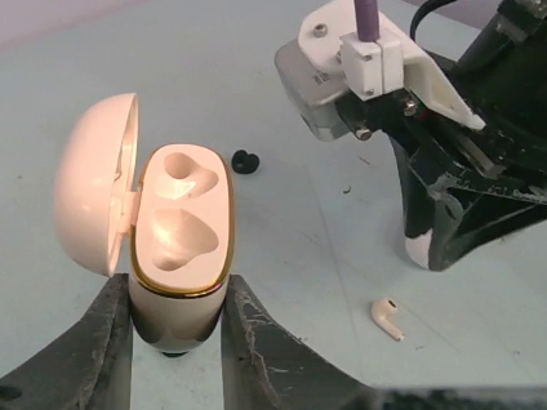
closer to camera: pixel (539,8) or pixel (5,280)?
Pixel (539,8).
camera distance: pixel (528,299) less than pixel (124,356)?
No.
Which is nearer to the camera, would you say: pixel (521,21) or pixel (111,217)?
Pixel (111,217).
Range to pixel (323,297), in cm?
41.1 cm.
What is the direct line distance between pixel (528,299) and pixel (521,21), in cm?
24.5 cm.
